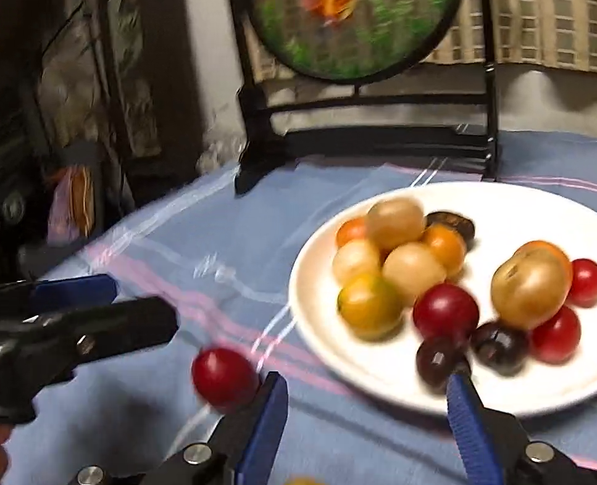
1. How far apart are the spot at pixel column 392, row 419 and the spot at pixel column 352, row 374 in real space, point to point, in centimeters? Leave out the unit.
3.8
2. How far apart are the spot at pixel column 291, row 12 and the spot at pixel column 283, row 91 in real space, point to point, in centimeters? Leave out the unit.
93.7
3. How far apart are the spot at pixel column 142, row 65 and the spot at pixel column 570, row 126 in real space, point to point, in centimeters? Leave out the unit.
163.4
